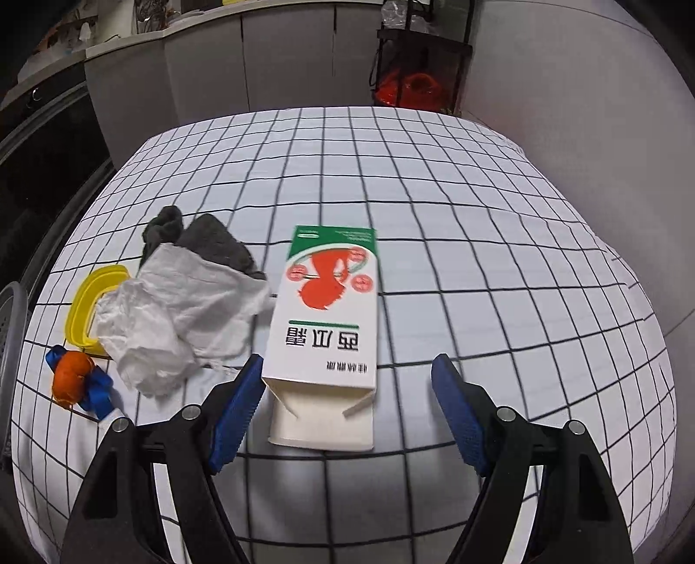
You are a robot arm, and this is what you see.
Relative to the camera, the spot at (439, 345) sits at a depth of 5.9 inches.
The Euclidean distance from the spot at (460, 343) to the spot at (173, 398) measures 6.8 inches.
The estimated depth of the spot at (480, 211) from the camera is 8.9 inches.
Between the spot at (291, 198) and the spot at (173, 398), the nearer to the camera turns out to be the spot at (173, 398).
